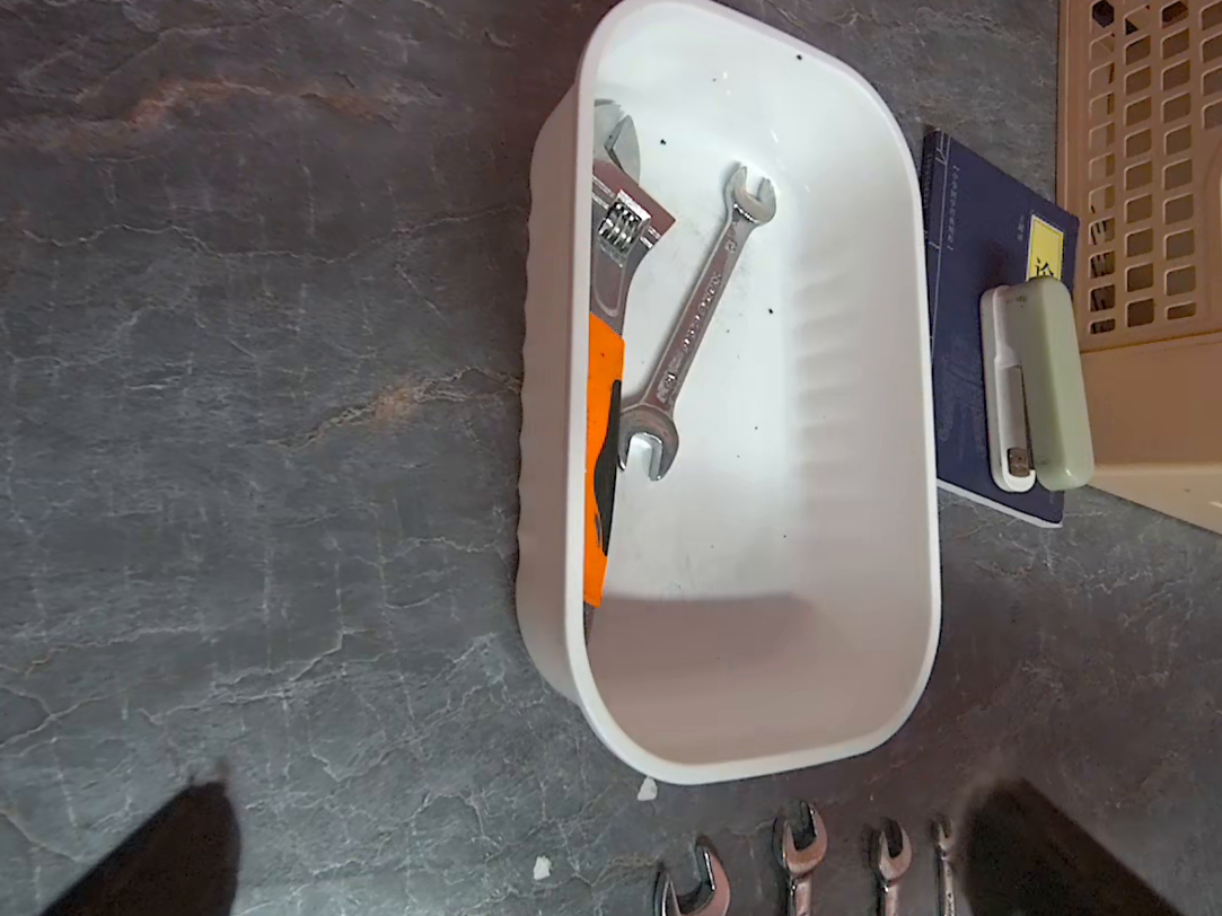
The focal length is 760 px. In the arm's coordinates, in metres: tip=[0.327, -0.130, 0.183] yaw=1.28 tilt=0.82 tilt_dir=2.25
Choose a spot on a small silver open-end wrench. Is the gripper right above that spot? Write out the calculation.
Small silver open-end wrench: pixel (650, 416)
Spot straight below the gripper: (318, 644)
Gap right in the image ≈ 0.122 m
Gap up in the image ≈ 0.076 m
Image right, in the arm's axes = (cos(yaw), sin(yaw)) = (cos(1.28), sin(1.28)) = (0.287, 0.958)
Image up, in the arm's axes = (-sin(yaw), cos(yaw)) = (-0.958, 0.287)
Move = gap right · image right + gap up · image up = 0.122 · (0.287, 0.958) + 0.076 · (-0.958, 0.287) = (-0.038, 0.139) m
New position = tip + move = (0.327, -0.130) + (-0.038, 0.139) = (0.289, 0.009) m
Distance to move = √((-0.038)² + 0.139²) = 0.144 m
Lined up (within 0.02 m)? 0.144 ≥ 0.02, so no
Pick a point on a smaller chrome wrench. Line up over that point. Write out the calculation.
Smaller chrome wrench: pixel (891, 845)
Spot straight below the gripper: (318, 644)
Gap right in the image ≈ 0.263 m
Gap up in the image ≈ -0.104 m
Image right, in the arm's axes = (cos(yaw), sin(yaw)) = (cos(1.28), sin(1.28)) = (0.287, 0.958)
Image up, in the arm's axes = (-sin(yaw), cos(yaw)) = (-0.958, 0.287)
Move = gap right · image right + gap up · image up = 0.263 · (0.287, 0.958) + (-0.104) · (-0.958, 0.287) = (0.175, 0.222) m
New position = tip + move = (0.327, -0.130) + (0.175, 0.222) = (0.502, 0.092) m
Distance to move = √(0.175² + 0.222²) = 0.283 m
Lined up already (within 0.02 m)? 0.283 ≥ 0.02, so no
